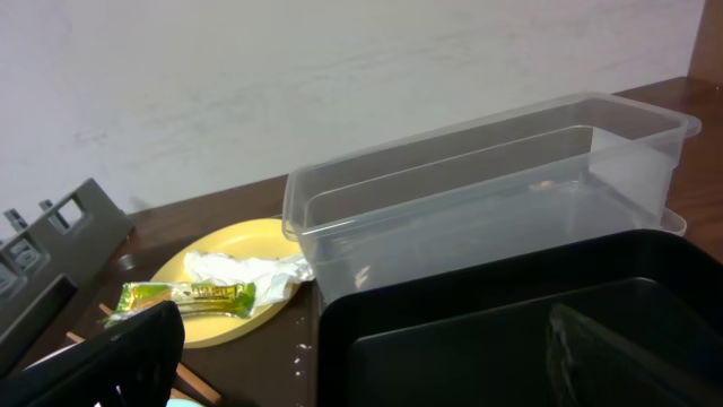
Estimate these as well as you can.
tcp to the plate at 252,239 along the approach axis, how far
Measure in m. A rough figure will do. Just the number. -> 0.33
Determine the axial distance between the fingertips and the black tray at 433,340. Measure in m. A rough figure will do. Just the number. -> 0.14
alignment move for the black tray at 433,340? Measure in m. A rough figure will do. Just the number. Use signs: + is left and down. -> (-0.06, 0.14)
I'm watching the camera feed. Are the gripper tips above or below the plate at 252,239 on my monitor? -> below
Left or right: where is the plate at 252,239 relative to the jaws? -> left
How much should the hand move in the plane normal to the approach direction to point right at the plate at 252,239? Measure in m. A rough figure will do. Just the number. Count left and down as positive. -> (0.14, 0.16)
